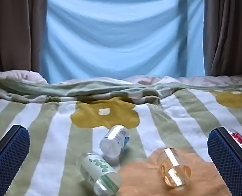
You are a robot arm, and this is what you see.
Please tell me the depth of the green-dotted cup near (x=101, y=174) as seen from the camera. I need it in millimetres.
Approx. 399 mm
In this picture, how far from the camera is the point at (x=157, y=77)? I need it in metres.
Approx. 1.154 m
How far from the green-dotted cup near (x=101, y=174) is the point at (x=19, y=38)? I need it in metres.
Approx. 0.937 m
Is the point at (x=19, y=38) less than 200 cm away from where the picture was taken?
Yep
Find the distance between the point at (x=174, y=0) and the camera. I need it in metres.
Approx. 1.299 m
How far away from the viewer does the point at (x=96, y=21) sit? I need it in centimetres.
Approx. 126.6 cm
